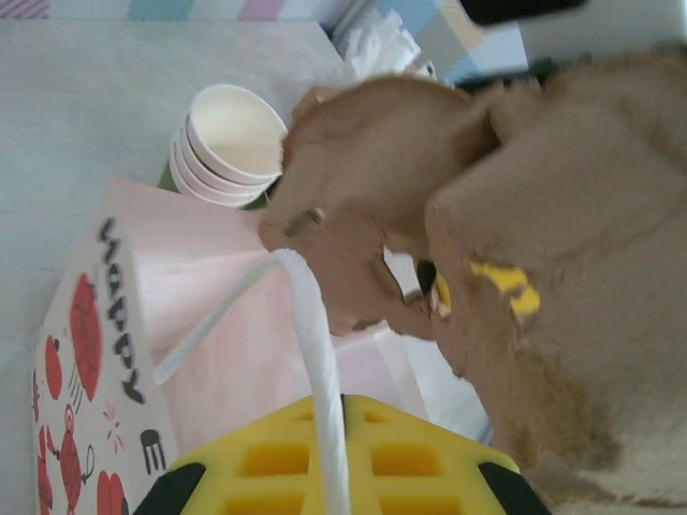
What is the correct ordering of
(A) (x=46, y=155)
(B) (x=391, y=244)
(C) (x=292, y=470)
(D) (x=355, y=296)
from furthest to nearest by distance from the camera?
(A) (x=46, y=155) > (D) (x=355, y=296) > (B) (x=391, y=244) > (C) (x=292, y=470)

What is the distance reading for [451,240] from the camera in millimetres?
93

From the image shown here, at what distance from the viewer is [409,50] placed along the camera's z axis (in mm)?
426

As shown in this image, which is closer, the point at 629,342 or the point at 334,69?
the point at 629,342

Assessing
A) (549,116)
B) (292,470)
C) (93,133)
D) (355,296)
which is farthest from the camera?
(93,133)

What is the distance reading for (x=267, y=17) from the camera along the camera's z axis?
0.672m

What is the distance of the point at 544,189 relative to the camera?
0.288ft

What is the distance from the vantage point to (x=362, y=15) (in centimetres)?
78.6

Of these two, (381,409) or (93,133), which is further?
(93,133)

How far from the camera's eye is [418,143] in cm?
12.9

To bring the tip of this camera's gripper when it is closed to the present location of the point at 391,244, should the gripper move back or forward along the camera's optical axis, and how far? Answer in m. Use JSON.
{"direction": "forward", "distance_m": 0.031}

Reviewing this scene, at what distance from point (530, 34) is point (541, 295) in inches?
4.62

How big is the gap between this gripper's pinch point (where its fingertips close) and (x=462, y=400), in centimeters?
56.7

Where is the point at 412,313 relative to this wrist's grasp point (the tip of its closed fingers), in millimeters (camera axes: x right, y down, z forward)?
(24, -17, 45)

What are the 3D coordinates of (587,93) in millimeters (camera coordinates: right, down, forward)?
(57, -37, 95)

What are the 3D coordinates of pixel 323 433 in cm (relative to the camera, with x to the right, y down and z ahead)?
(-0.2, 2.8, 6.8)

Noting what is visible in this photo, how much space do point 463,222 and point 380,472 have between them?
0.171 feet

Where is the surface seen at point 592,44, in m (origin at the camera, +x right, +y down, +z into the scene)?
(0.085, -0.071, 0.139)

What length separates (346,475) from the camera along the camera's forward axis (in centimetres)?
6.1

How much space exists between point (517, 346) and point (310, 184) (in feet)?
0.295

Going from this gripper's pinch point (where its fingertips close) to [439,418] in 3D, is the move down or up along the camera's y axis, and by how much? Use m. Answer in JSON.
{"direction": "down", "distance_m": 0.179}

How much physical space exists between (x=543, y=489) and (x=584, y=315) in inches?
1.79

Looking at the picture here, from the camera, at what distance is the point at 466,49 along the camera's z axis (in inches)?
28.06

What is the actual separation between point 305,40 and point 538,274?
0.751 m

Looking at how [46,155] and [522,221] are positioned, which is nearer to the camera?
[522,221]

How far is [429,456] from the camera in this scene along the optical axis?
0.069 m
